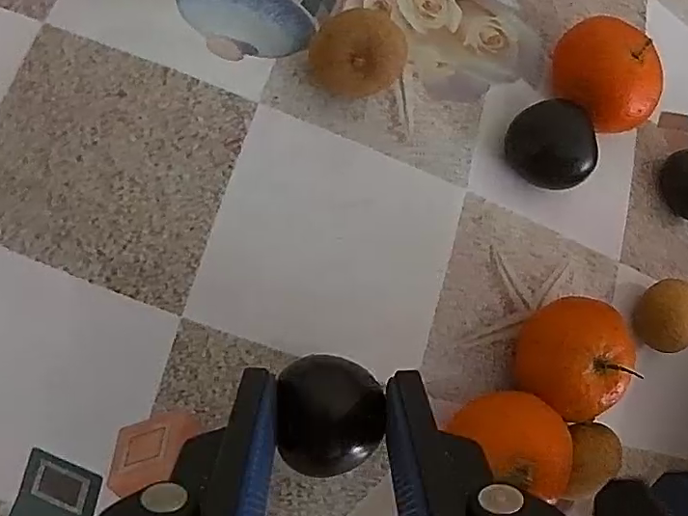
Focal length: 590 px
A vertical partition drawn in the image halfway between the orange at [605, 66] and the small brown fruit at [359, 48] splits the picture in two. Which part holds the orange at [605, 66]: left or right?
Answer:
right
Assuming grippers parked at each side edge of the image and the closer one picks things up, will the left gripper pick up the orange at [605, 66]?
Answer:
no
